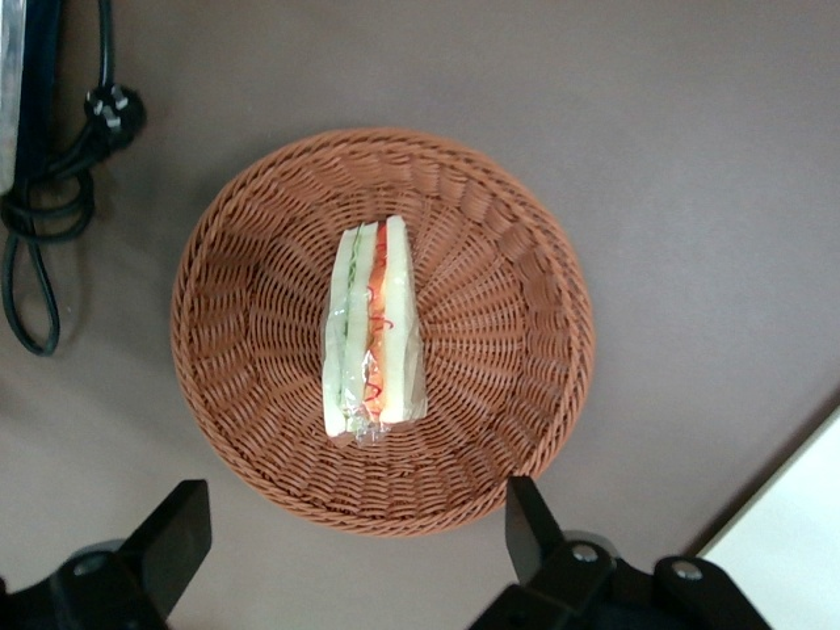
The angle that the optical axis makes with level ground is 76°.
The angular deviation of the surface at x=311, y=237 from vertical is 86°.
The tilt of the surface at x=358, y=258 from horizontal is 53°.
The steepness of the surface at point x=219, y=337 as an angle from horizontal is 61°.
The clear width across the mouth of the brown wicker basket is 276 mm.
